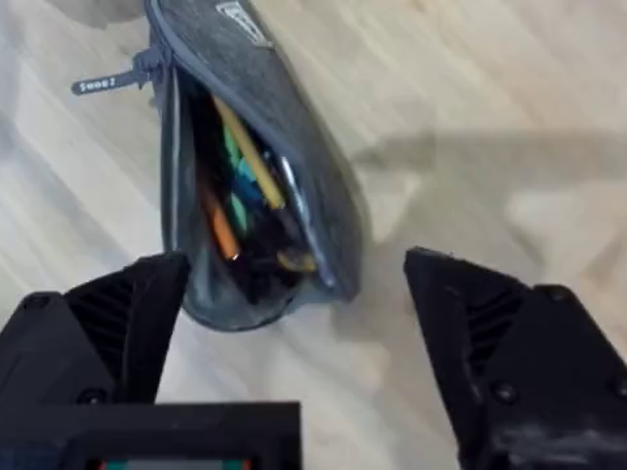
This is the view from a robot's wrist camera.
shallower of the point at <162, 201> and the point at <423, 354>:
The point at <162, 201>.
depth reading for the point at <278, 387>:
37.1 cm.
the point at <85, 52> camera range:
35.8 cm.
